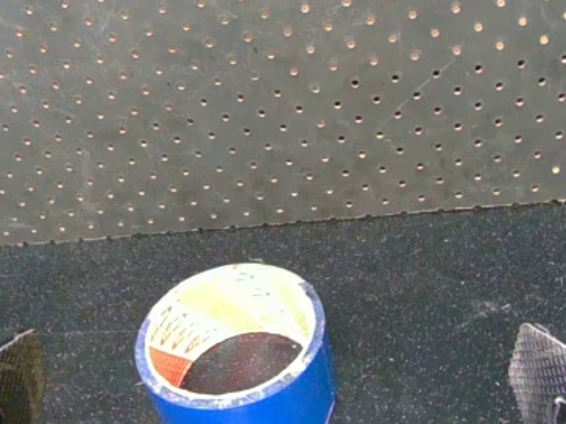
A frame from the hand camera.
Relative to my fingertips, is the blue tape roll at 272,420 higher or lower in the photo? Lower.
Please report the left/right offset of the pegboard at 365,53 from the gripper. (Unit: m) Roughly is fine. 0.05 metres right.
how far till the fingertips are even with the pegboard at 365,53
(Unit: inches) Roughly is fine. 10 inches.
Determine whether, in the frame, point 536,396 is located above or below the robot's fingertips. Below.
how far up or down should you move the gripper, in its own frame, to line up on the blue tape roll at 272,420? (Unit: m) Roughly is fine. 0.12 metres down.
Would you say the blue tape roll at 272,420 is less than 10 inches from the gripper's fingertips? Yes.
